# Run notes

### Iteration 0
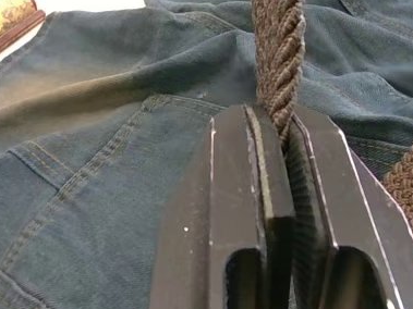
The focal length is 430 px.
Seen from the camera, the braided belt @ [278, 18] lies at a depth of 8.2 centimeters.
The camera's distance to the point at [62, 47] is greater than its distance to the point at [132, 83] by 8.2 centimeters.
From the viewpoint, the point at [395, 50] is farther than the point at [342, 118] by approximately 3.7 centimeters.

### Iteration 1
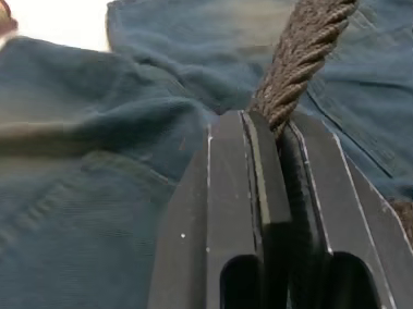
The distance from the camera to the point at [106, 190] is 26.3 centimeters.

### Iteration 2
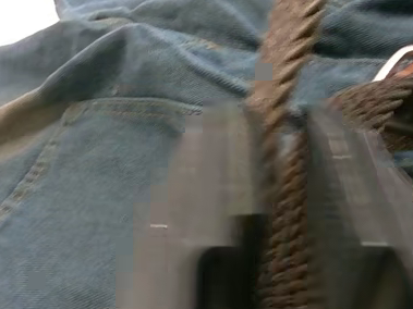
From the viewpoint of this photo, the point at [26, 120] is 28.4 centimeters away.
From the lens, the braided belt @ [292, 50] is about 8.9 centimeters away.
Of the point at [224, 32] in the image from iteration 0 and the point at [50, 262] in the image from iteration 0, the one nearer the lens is the point at [50, 262] in the image from iteration 0.

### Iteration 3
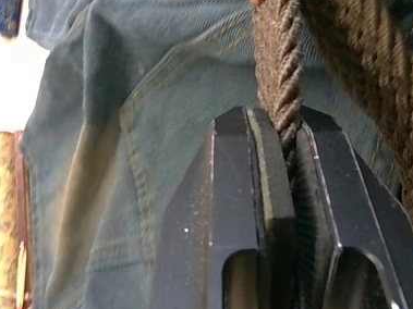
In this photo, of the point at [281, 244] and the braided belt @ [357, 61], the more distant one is the braided belt @ [357, 61].
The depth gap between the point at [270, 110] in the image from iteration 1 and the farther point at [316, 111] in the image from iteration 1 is 20.3 centimeters.
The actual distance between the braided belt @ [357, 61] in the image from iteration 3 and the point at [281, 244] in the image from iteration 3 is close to 5.0 centimeters.
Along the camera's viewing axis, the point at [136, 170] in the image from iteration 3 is 26.0 centimeters out.
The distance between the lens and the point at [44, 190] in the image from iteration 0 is 26.6 centimeters.
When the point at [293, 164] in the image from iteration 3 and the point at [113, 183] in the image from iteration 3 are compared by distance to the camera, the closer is the point at [293, 164] in the image from iteration 3.
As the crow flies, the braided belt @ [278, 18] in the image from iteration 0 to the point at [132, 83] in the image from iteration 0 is 23.6 centimeters.
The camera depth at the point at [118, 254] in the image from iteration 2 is 19.5 centimeters.
